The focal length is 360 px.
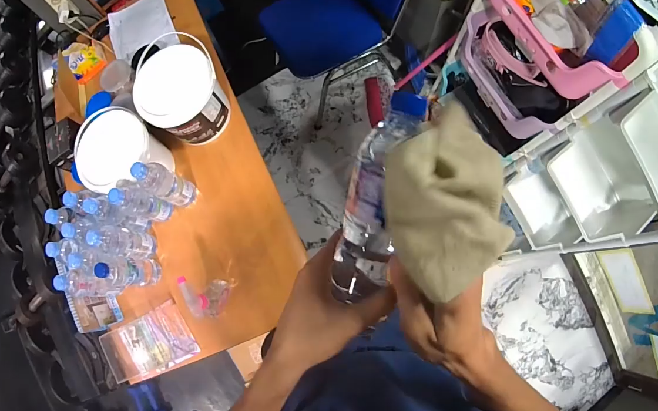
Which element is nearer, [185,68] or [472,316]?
[472,316]

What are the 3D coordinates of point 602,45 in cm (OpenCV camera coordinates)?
(49.6, -29.0, 47.1)

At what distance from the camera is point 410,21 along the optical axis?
1.490 metres

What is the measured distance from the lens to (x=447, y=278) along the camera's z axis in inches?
9.06

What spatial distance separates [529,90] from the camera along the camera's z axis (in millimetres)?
871

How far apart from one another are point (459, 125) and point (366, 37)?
4.147ft

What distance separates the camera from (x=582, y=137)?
893mm

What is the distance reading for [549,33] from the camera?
1.901 ft

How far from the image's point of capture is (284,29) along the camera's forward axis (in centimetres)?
128.2

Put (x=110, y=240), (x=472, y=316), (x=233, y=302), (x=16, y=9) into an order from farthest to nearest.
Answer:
(x=16, y=9) > (x=233, y=302) > (x=110, y=240) > (x=472, y=316)

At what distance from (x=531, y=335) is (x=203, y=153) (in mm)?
1715

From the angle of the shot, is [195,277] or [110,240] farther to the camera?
[195,277]

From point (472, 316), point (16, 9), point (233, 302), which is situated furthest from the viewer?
point (16, 9)

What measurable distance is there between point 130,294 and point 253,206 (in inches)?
16.58

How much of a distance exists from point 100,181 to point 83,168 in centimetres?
7.5

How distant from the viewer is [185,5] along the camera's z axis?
102.2cm

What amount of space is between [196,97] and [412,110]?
0.598m

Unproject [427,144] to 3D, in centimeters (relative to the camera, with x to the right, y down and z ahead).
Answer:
(6.3, -3.9, 22.4)

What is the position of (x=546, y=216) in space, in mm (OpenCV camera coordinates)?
(837, 42, 1217)

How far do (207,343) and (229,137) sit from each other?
0.525 meters

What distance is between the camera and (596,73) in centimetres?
51.9

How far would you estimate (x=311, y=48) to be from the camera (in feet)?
4.296
